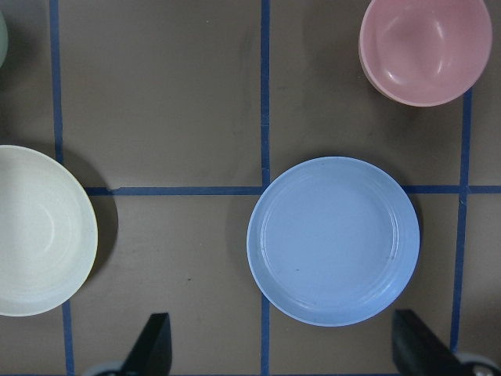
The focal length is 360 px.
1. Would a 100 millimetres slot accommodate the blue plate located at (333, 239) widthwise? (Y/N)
N.
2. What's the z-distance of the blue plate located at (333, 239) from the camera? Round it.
0.44 metres.
